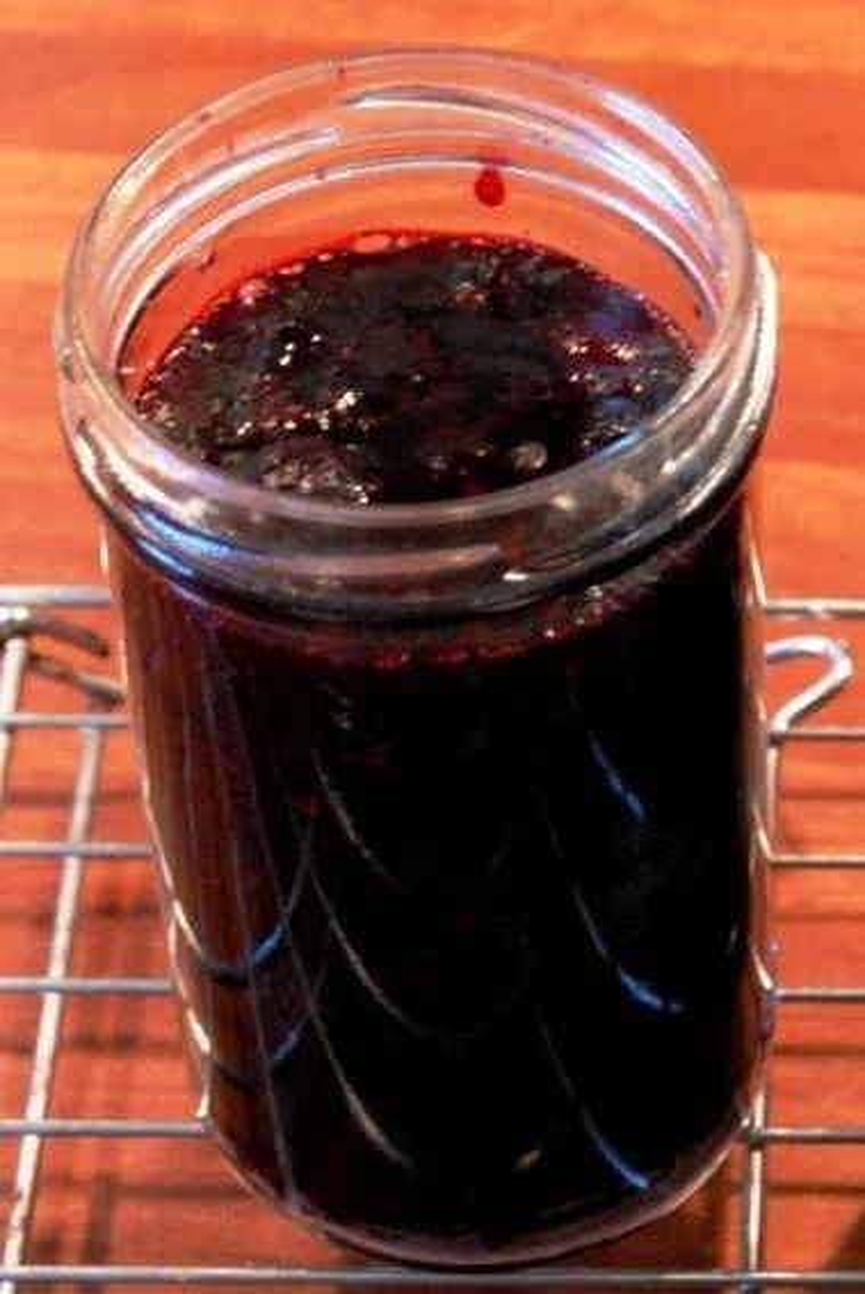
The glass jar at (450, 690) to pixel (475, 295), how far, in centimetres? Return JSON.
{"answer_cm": 5.3}
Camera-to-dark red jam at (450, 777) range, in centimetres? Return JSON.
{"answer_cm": 36.8}
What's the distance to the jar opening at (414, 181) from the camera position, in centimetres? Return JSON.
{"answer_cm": 41.5}
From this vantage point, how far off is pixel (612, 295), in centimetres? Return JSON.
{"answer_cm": 39.4}
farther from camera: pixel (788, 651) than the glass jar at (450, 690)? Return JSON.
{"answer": true}
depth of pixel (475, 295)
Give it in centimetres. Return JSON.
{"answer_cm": 39.2}
